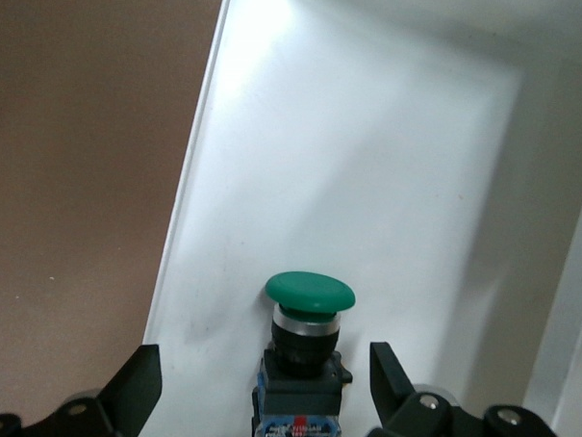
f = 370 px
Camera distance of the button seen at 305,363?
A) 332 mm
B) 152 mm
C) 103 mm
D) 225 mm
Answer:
B
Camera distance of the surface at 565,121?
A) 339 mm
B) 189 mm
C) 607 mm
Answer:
B
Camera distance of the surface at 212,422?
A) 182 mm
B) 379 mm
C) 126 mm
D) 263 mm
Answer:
A
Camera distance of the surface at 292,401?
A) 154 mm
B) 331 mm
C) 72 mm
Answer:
A
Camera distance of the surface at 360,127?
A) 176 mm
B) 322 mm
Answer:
A
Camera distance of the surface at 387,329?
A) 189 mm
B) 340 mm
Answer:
A
